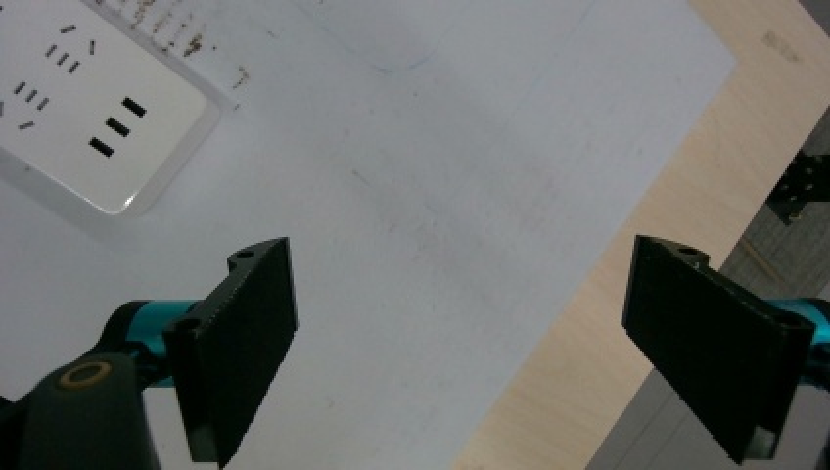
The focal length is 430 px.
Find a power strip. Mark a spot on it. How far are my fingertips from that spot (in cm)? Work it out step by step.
Where the fingertips would meet: pixel (448, 259), depth ≈ 11.2 cm
Power strip: pixel (108, 122), depth ≈ 22.9 cm
Forward = object depth - fingertip depth = 22.9 - 11.2 = 11.7 cm
Right of the fingertips ≈ -17.5 cm
Down from the fingertips ≈ -6.7 cm
Straight-line distance = √(forward² + right² + down²) = √(11.7² + (-17.5)² + (-6.7)²) = 22.1 cm
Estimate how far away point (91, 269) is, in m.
0.26
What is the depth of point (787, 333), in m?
0.06
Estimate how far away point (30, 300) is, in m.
0.25
